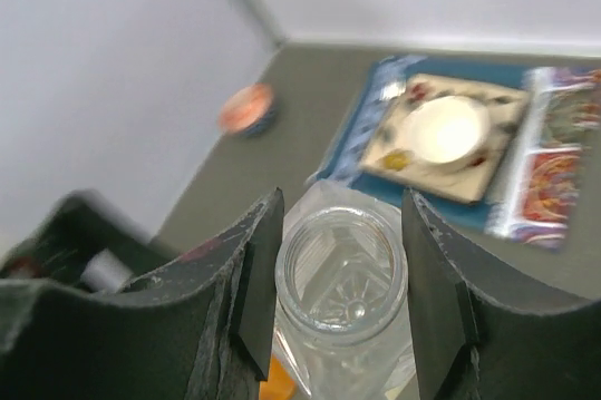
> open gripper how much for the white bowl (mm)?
116 millimetres
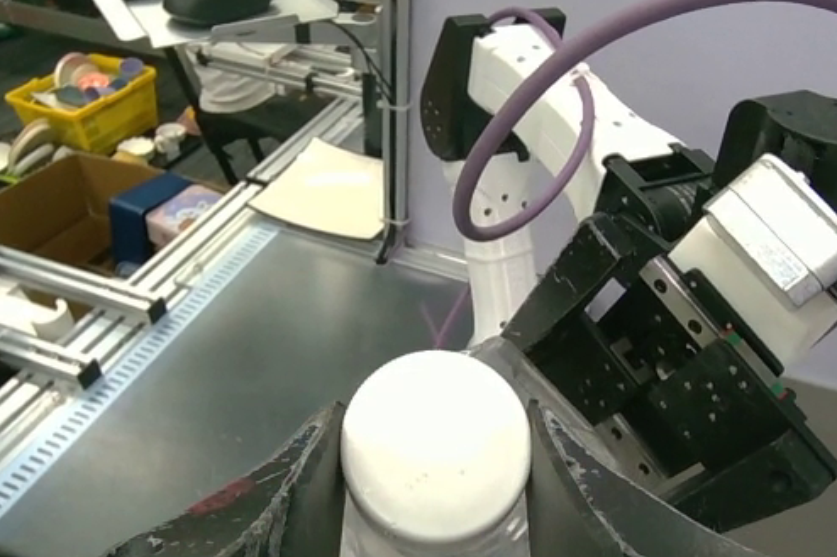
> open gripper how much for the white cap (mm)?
36 millimetres
